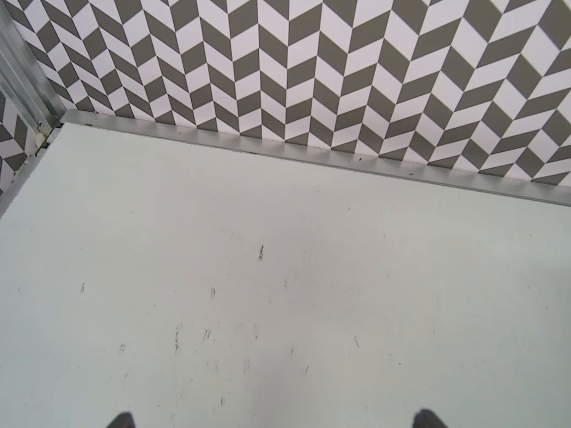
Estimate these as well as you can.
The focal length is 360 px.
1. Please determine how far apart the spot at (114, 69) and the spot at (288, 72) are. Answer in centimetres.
18.4 cm
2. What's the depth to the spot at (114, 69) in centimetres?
35.9 cm
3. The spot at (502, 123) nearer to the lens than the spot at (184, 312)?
no
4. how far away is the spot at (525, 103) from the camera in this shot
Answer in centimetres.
31.1 cm
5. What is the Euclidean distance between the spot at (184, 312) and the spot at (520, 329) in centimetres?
25.7 cm
